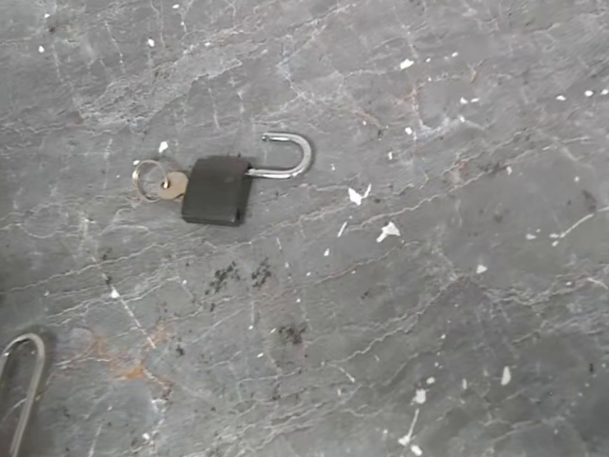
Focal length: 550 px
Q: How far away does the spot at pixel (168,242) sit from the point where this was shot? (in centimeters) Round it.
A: 29 cm
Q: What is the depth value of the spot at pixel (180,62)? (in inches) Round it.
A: 13 in
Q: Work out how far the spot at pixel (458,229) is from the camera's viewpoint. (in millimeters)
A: 253 mm
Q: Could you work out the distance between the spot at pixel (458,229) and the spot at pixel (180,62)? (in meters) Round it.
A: 0.18 m
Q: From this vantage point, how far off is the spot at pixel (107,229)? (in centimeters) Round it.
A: 30 cm
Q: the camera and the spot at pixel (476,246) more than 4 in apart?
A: Yes
